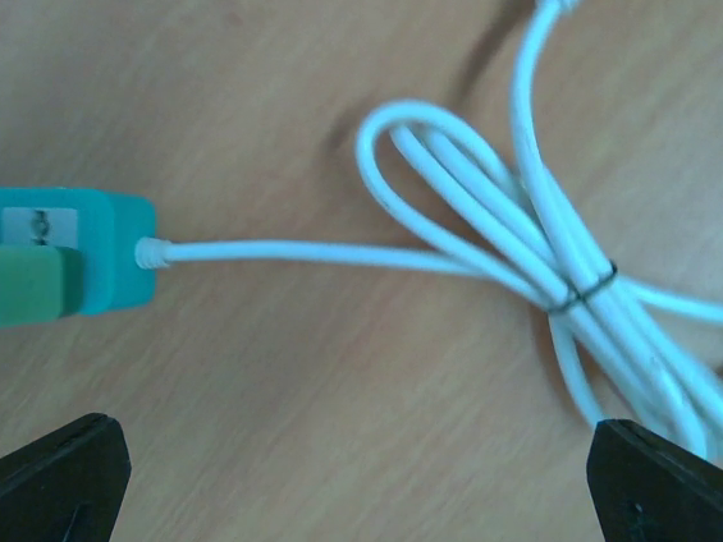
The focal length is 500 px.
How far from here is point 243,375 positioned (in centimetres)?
21.6

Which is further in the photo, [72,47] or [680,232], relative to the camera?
[72,47]

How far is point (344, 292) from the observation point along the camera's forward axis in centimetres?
20.9

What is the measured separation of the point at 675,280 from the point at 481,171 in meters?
0.092

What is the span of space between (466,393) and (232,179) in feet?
0.434

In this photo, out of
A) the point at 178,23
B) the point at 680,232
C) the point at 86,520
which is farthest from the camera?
the point at 178,23

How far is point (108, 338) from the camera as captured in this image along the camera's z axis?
22.2 centimetres

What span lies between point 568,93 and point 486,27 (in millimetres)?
42

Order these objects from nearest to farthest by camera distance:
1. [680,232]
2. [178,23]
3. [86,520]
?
[86,520] → [680,232] → [178,23]

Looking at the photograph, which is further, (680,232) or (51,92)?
(51,92)

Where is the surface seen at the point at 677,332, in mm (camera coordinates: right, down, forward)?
(122, 24, 194)

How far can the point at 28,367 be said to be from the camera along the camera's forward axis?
8.98 inches

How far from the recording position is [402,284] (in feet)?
0.675

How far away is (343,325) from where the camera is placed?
0.687 ft

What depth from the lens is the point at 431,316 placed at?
20.5 centimetres

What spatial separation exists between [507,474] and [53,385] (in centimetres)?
20.5

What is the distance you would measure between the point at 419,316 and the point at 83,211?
0.137 metres

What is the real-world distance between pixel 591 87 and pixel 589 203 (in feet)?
0.148

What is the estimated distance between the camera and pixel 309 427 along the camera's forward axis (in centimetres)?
21.3

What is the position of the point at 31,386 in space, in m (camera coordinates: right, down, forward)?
(-0.153, 0.054, 0.228)

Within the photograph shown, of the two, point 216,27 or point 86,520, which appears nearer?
point 86,520

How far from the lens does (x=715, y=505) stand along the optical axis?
0.063m

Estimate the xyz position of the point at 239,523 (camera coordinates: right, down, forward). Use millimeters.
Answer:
(-53, 111, 219)
